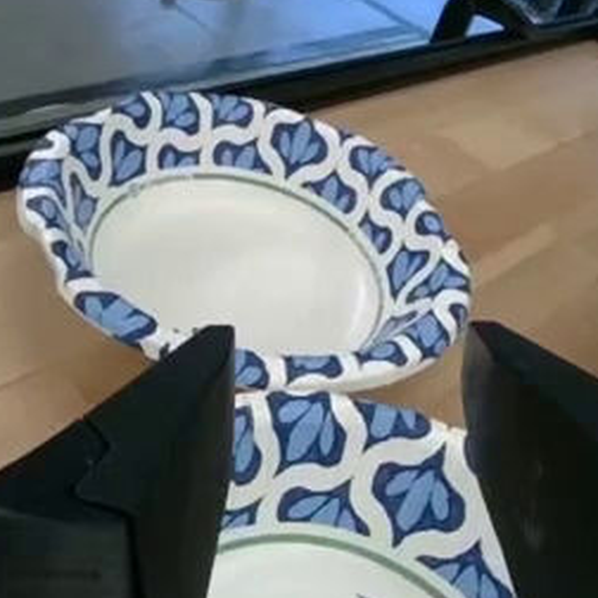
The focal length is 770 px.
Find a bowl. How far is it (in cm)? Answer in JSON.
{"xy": [217, 212], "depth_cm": 36.5}
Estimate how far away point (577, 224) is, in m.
0.461
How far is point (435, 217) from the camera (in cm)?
34.3
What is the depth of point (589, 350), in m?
0.371
